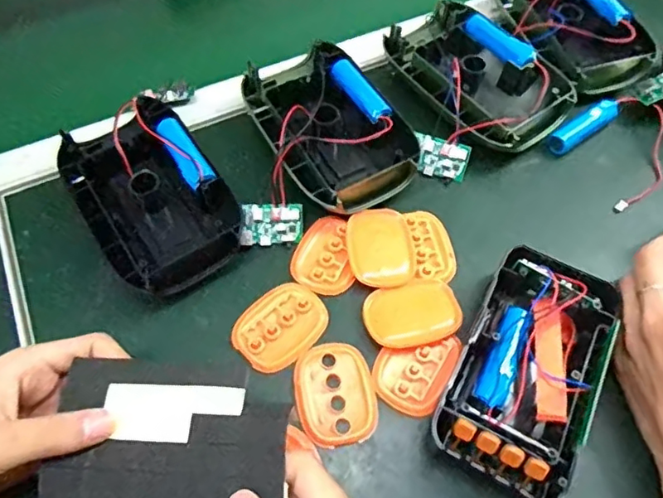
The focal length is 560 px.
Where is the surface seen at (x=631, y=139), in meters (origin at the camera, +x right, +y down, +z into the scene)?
(0.249, -0.091, 0.465)

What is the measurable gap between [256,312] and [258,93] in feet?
0.608

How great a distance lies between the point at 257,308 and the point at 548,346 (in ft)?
0.607

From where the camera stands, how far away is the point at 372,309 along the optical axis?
1.244 feet

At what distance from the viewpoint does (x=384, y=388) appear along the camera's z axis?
0.354 meters

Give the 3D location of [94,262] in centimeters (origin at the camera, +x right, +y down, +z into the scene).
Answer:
(-16.2, 0.9, 38.2)

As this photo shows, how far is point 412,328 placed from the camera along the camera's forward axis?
1.213 ft

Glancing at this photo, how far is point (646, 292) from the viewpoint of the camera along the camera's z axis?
1.115 ft

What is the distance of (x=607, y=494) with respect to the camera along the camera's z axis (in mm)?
326

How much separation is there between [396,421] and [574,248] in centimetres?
18.8

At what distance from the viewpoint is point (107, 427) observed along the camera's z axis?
0.283 meters

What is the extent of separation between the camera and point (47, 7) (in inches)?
22.08

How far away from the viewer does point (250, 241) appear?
0.402 m

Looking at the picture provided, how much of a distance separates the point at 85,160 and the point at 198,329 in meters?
0.153

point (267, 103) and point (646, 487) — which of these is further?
point (267, 103)

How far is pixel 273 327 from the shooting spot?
37.3cm

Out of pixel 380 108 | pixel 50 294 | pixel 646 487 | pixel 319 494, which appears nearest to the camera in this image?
pixel 319 494

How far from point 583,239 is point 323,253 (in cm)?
19.4

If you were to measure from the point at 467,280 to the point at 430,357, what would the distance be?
67 millimetres

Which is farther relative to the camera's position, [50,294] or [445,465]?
[50,294]

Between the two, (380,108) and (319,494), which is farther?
(380,108)

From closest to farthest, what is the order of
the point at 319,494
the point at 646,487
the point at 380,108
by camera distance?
the point at 319,494 < the point at 646,487 < the point at 380,108

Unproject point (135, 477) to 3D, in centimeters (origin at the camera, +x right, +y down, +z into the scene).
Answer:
(-9.7, 11.3, 28.1)
